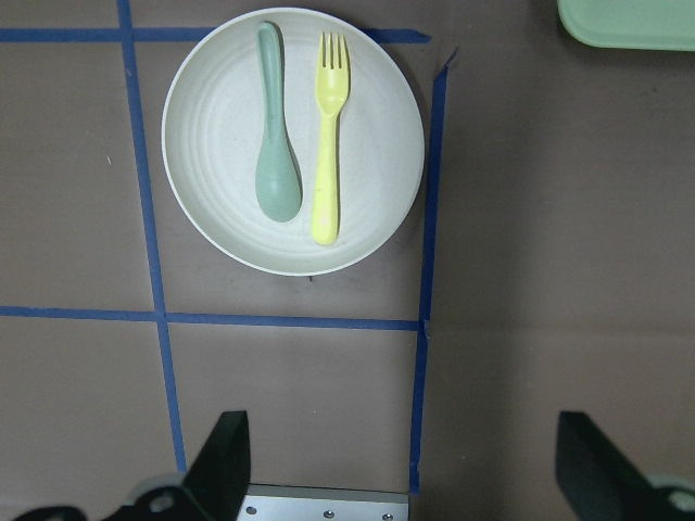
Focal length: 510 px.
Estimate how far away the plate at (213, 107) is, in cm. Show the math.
Real span ≈ 20.2 cm
Opposite edges: (162, 141), (422, 141)
Span in the image = 422 − 162 = 260 px
Depth = focal length × real span ÷ span in the image = 510 × 20.2 ÷ 260 = 39.6 cm
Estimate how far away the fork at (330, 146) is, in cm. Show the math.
Real span ≈ 16.3 cm
Opposite edges: (328, 244), (333, 34)
Span in the image = √((333 − 328)² + (244 − 34)²) = 210 px
Depth = focal length × real span ÷ span in the image = 510 × 16.3 ÷ 210 = 39.6 cm
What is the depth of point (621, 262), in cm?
43.2
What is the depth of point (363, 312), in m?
0.46
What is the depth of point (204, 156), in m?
0.41
